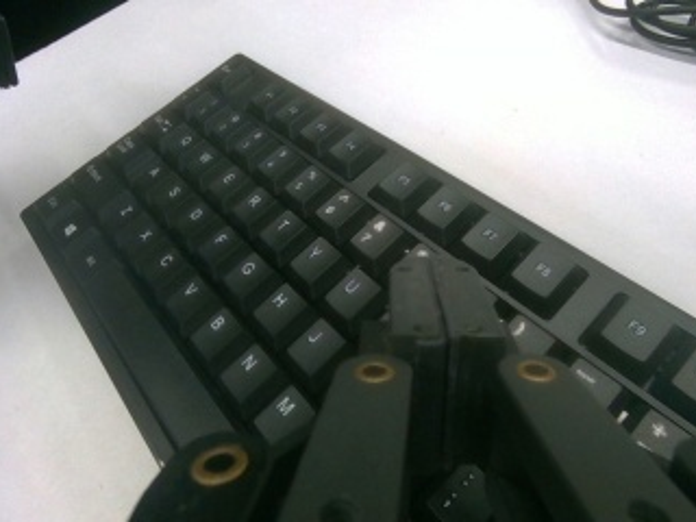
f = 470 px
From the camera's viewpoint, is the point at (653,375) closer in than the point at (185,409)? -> yep
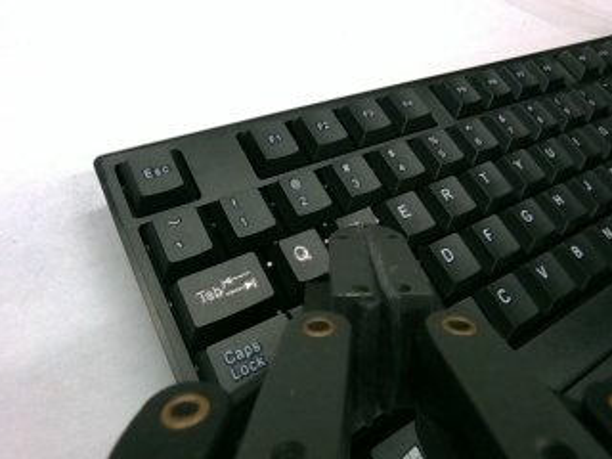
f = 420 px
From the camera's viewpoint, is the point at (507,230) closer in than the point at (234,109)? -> yep
